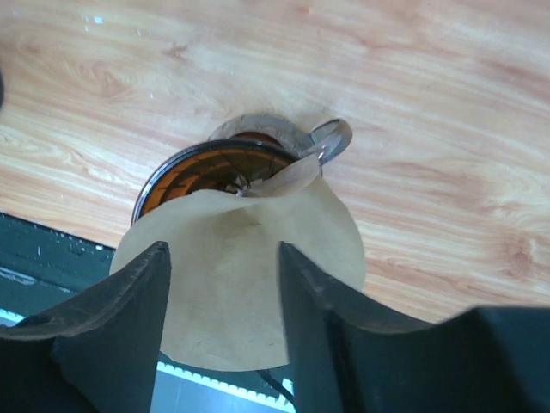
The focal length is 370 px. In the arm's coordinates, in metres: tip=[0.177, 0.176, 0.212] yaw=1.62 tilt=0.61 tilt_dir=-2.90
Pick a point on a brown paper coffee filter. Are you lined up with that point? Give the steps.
Brown paper coffee filter: pixel (223, 230)
Spot straight below the gripper: (213, 240)
Offset right in the picture ≈ 0.004 m
Offset up in the picture ≈ 0.004 m
Picture right, in the arm's axes = (cos(yaw), sin(yaw)) = (cos(1.62), sin(1.62)) = (-0.049, 0.999)
Picture up, in the arm's axes = (-sin(yaw), cos(yaw)) = (-0.999, -0.049)
Move = offset right × picture right + offset up × picture up = 0.004 × (-0.049, 0.999) + 0.004 × (-0.999, -0.049) = (-0.004, 0.004) m
New position = tip + move = (0.177, 0.176) + (-0.004, 0.004) = (0.173, 0.180) m
Length of the move = √((-0.004)² + 0.004²) = 0.006 m
Lined up (within 0.02 m)? 0.006 < 0.02, so yes
